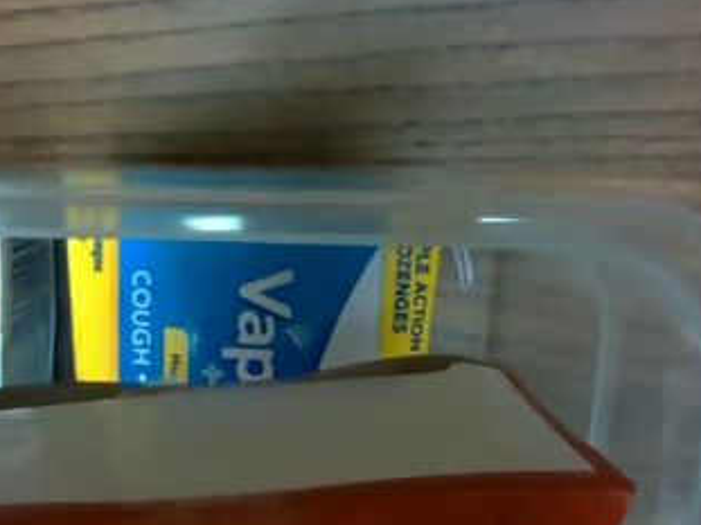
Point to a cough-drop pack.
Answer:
(231, 318)

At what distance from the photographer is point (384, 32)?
0.177 m

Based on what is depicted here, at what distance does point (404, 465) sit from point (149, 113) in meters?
0.141

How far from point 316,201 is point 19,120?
80 mm

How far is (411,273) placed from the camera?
0.146 m

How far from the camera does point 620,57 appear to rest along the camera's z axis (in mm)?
180

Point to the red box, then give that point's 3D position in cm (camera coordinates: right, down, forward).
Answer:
[231, 510], at (-0.9, 2.0, 5.6)

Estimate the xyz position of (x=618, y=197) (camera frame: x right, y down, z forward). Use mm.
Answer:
(62, -15, 188)

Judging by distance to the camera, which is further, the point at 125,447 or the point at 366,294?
the point at 366,294

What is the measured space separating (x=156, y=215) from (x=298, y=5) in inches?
2.44

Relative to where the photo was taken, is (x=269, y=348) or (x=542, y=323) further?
(x=542, y=323)

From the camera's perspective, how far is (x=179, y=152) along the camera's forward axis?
0.601ft

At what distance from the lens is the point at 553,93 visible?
18.2cm

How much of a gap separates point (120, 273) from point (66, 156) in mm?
55

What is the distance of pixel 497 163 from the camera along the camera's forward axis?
18.5 centimetres

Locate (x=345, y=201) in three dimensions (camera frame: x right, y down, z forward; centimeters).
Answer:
(-0.2, -1.5, 18.7)

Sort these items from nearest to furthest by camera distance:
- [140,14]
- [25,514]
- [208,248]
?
1. [25,514]
2. [208,248]
3. [140,14]

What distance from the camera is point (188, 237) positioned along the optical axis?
0.473 ft

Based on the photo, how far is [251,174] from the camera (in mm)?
185
